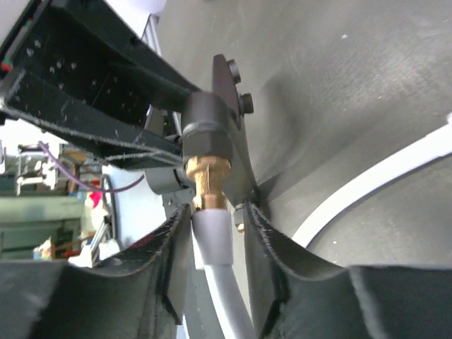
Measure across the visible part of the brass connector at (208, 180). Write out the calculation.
True size ≈ 2.8 cm
Opposite edges: (208, 156), (208, 208)
Size in pixels = 208 − 156 = 52 px
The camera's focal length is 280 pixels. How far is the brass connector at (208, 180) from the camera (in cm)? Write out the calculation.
Depth = focal length × true size / size in pixels = 280 × 2.8 / 52 = 15.1 cm
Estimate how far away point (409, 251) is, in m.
0.18
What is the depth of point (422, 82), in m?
0.18
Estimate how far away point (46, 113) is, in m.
0.14
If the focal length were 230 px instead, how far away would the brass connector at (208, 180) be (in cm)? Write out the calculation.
Depth = focal length × true size / size in pixels = 230 × 2.8 / 52 = 12.4 cm
